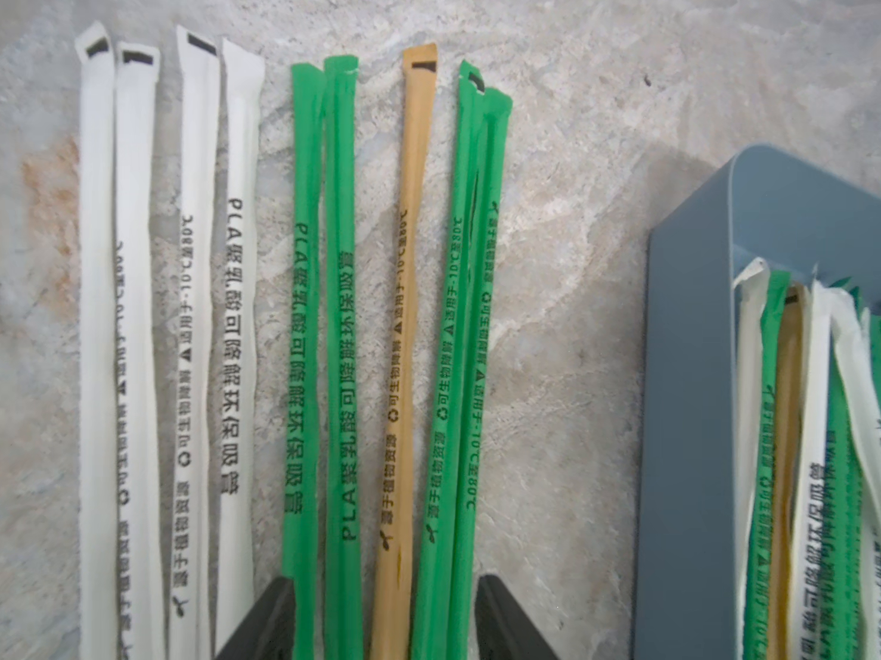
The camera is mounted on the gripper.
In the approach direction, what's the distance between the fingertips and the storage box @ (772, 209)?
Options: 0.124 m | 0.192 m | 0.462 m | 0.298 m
0.124 m
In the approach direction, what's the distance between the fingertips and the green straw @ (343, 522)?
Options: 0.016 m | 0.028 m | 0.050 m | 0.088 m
0.028 m
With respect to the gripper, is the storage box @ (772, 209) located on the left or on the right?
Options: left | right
right
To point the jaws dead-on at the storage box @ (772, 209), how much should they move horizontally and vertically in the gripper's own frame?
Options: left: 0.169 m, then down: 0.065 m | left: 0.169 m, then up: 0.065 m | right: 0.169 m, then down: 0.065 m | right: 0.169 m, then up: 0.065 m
right: 0.169 m, then up: 0.065 m
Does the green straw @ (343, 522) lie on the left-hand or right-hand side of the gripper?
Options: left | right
left
